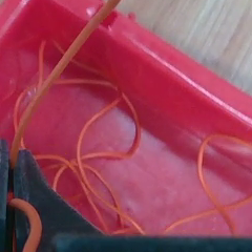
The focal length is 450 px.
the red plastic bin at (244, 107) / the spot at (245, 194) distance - 8.6 cm
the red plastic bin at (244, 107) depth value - 16.3 cm
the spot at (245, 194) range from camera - 23.8 cm
